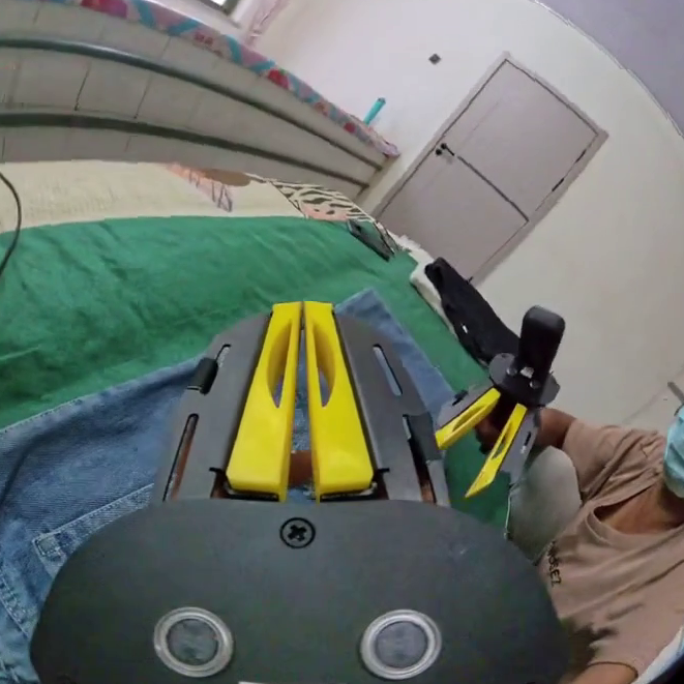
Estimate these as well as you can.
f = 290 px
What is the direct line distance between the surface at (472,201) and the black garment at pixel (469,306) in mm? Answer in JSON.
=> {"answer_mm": 2143}
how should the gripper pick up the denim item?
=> pinch a fold and lift gently
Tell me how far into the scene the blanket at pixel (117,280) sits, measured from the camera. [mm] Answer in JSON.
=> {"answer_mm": 298}
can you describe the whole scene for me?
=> this is a bedroom seen from a gripper, with a denim garment spread on a green bed cover and a dark garment near the edge. a person in a tan shirt and a face mask is on the right with a second yellow-fingered gripper. there's a closed door in the pale wall at the back.
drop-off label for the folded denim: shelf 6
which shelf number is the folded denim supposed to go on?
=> it should go on shelf 6.
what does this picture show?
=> a gripper with yellow fingers is held over a denim garment on a bed with a green cover, with a person beside it holding another gripper.
